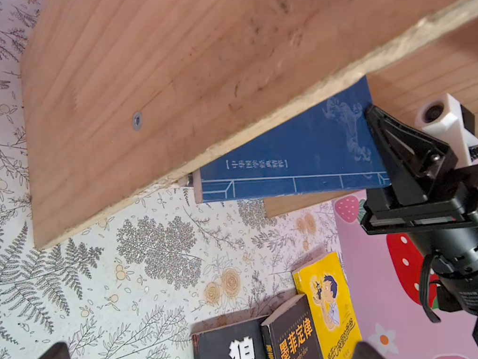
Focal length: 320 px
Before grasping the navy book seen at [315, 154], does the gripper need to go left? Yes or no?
No.
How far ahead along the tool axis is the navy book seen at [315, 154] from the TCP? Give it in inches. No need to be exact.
5 inches.
